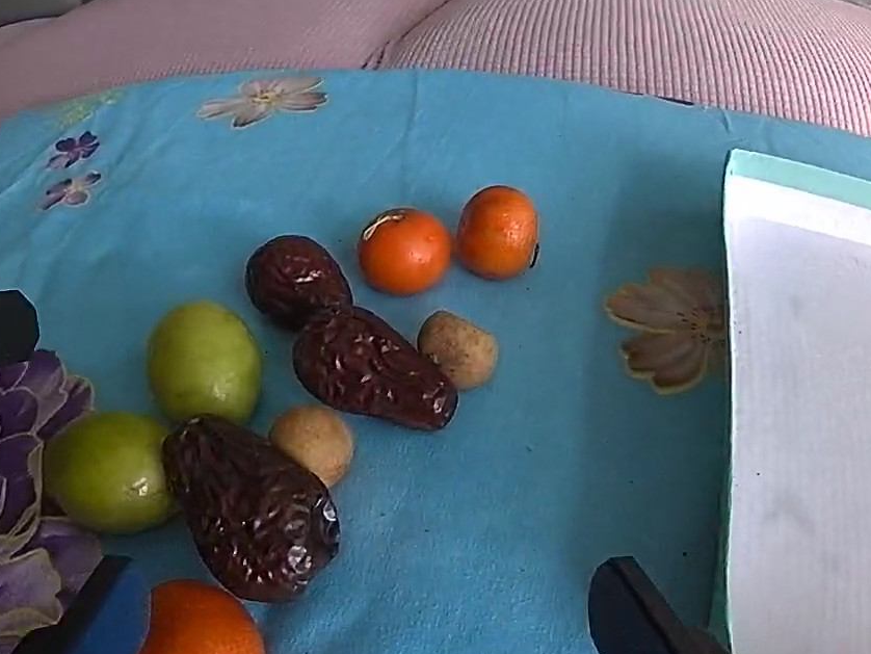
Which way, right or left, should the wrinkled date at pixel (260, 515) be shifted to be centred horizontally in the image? right
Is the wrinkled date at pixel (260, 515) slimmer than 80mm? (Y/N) Y
